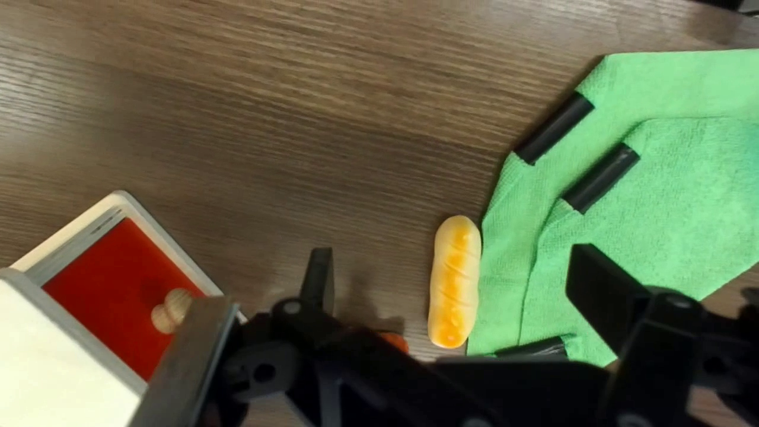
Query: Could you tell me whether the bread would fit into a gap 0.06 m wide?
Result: yes
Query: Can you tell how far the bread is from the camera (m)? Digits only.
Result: 0.293
